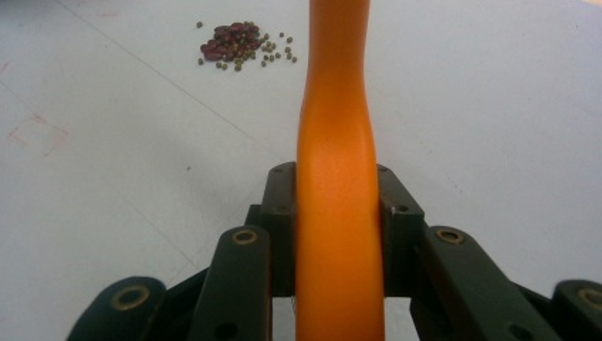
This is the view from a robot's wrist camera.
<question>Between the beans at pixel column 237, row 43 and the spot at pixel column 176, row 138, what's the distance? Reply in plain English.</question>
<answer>4.1 inches or so.</answer>
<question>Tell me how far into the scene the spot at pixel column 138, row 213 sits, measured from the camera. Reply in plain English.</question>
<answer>It's roughly 8.4 inches from the lens.</answer>
